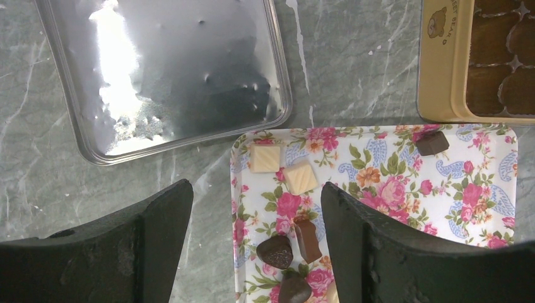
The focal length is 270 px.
Input: If the shiny metal lid were pushed a little toward the right edge of the frame, would it get farther from the centre?
Output: no
Input: Dragging the shiny metal lid to the right in the image: away from the centre or toward the centre?
Output: toward the centre
